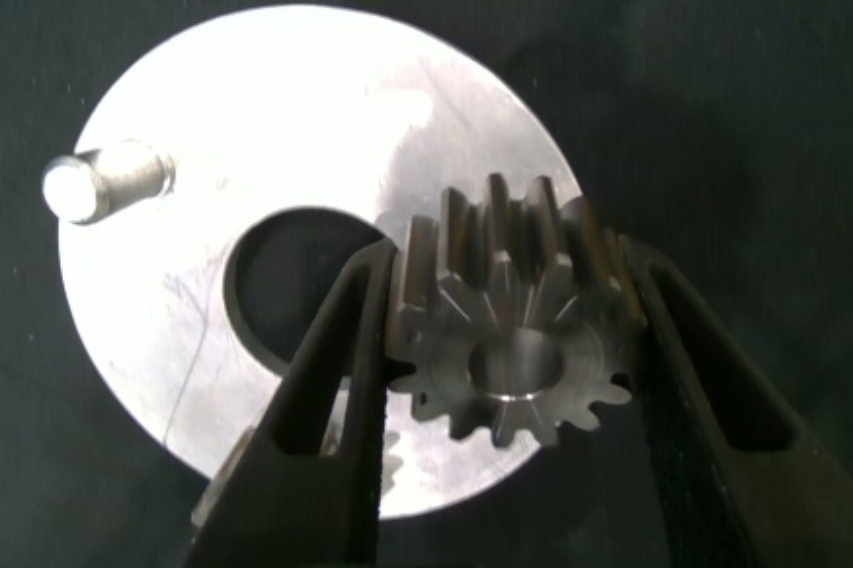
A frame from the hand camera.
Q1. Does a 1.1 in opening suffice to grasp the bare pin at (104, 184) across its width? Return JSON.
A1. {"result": true}

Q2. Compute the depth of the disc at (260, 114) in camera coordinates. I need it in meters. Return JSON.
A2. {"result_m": 0.144}

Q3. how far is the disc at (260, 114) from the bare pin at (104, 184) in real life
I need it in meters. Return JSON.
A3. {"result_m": 0.037}

